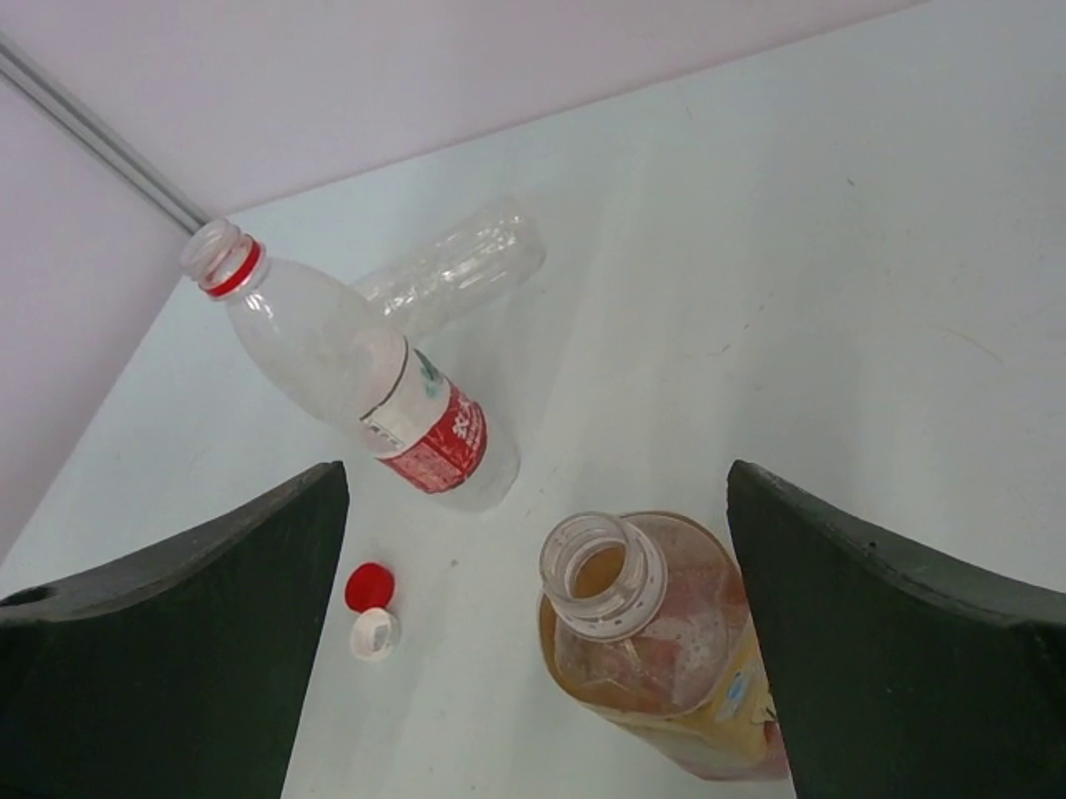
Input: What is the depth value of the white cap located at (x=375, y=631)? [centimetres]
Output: About 40.7 centimetres from the camera.
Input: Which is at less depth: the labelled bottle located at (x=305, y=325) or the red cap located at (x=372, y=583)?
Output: The labelled bottle sits closer.
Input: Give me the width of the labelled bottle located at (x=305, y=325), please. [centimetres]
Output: Close to 5.7 centimetres.
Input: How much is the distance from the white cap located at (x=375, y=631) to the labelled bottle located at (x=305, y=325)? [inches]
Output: I get 8.3 inches.
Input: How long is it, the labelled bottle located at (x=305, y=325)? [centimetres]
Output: Roughly 22.2 centimetres at its longest.
